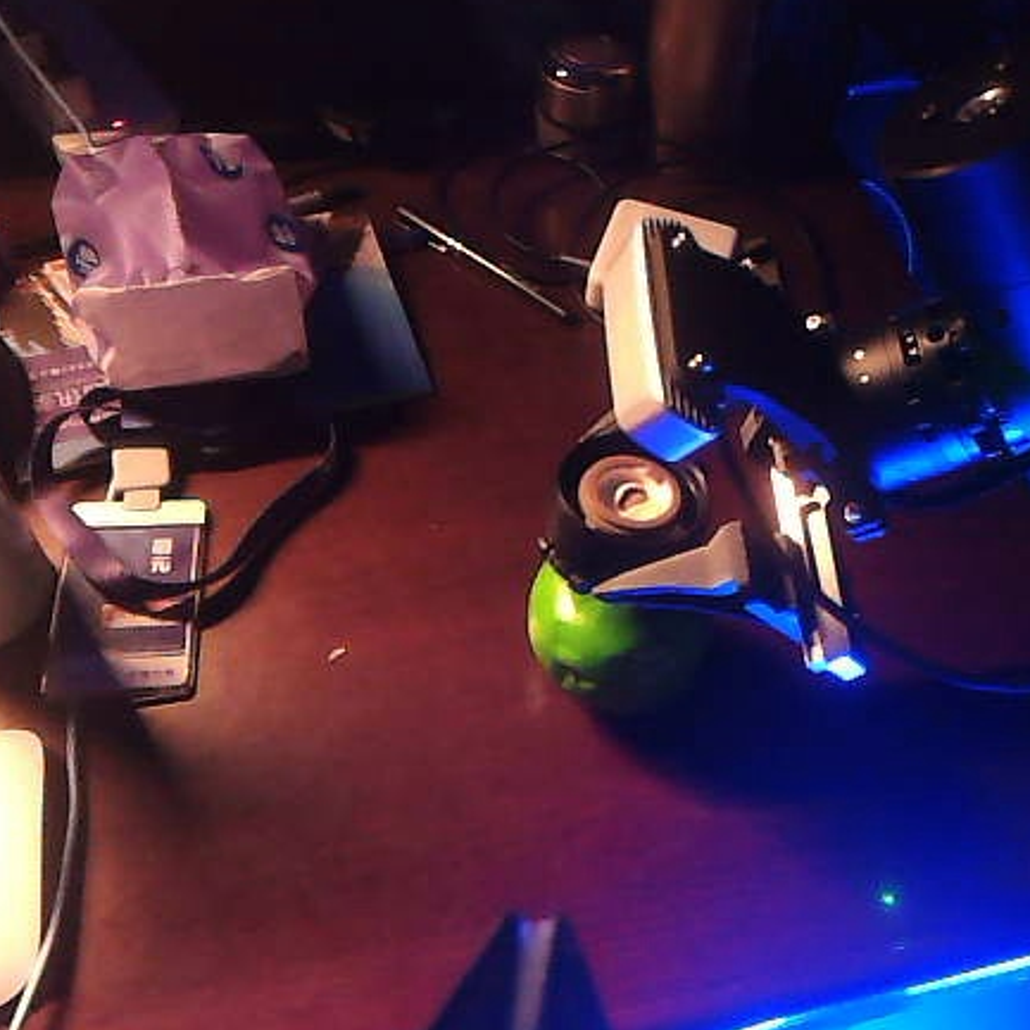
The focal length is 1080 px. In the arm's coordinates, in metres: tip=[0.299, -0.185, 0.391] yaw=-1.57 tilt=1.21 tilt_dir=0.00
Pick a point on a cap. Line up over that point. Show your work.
Cap: pixel (624, 498)
Where the gripper would land: below the image
Offset right in the image ≈ 0.006 m
Offset up in the image ≈ 0.241 m
Image right, in the arm's axes = (cos(yaw), sin(yaw)) = (cos(-1.57), sin(-1.57)) = (0.001, -1.000)
Image up, in the arm's axes = (-sin(yaw), cos(yaw)) = (1.000, 0.001)
Move = offset right × image right + offset up × image up = 0.006 × (0.001, -1.000) + 0.241 × (1.000, 0.001) = (0.241, -0.006) m
New position = tip + move = (0.299, -0.185) + (0.241, -0.006) = (0.540, -0.191) m
Distance to move = √(0.241² + (-0.006)²) = 0.241 m
Lined up before moving (within 0.02 m)? 0.241 ≥ 0.02, so no
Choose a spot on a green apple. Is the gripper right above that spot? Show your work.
Green apple: pixel (600, 638)
Where the gripper would land: below the image
Offset right in the image ≈ -0.001 m
Offset up in the image ≈ 0.211 m
Image right, in the arm's axes = (cos(yaw), sin(yaw)) = (cos(-1.57), sin(-1.57)) = (0.001, -1.000)
Image up, in the arm's axes = (-sin(yaw), cos(yaw)) = (1.000, 0.001)
Move = offset right × image right + offset up × image up = -0.001 × (0.001, -1.000) + 0.211 × (1.000, 0.001) = (0.211, 0.001) m
New position = tip + move = (0.299, -0.185) + (0.211, 0.001) = (0.510, -0.184) m
Distance to move = √(0.211² + 0.001²) = 0.211 m
Lined up (within 0.02 m)? 0.211 ≥ 0.02, so no
